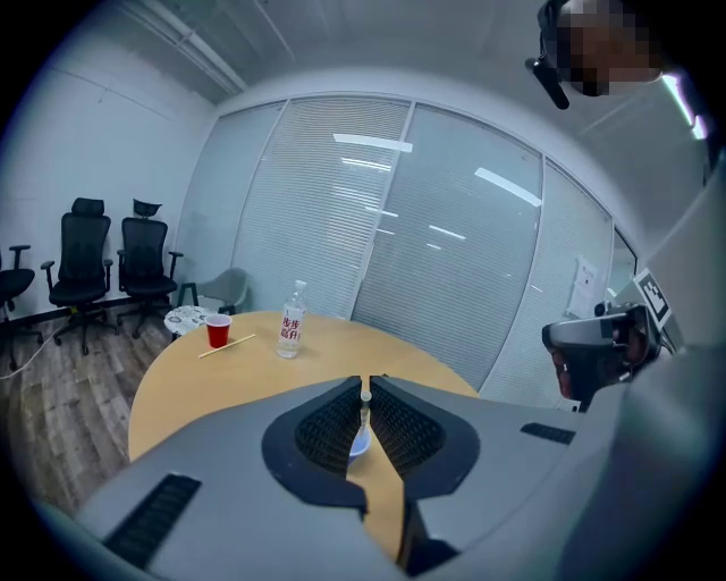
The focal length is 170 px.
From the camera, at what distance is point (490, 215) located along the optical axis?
0.896 meters

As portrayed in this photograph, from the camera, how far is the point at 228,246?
1.215m

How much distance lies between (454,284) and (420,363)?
1.876 ft

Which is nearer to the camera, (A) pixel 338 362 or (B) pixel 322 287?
(A) pixel 338 362

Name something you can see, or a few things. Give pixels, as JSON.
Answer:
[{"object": "straw", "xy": [365, 400]}, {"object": "cup", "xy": [357, 446]}]

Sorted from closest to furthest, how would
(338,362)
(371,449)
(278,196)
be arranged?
(371,449) < (338,362) < (278,196)

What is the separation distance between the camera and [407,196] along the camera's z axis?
96.9 cm

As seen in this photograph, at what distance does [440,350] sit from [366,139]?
1537 millimetres

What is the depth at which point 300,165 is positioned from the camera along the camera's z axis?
1.052 m

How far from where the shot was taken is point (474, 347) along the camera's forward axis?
1012 millimetres

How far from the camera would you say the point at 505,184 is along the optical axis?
84.5 centimetres

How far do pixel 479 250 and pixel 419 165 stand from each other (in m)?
0.667

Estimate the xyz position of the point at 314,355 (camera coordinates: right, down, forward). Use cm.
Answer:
(-15.7, 21.1, 52.7)

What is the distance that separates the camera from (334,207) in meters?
1.055

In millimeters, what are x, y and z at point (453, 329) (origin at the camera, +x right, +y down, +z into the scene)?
(585, 250, 1023)

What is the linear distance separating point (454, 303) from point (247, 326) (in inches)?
43.19

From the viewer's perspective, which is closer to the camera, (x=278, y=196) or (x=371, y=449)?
(x=371, y=449)

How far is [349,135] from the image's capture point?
97.2 cm
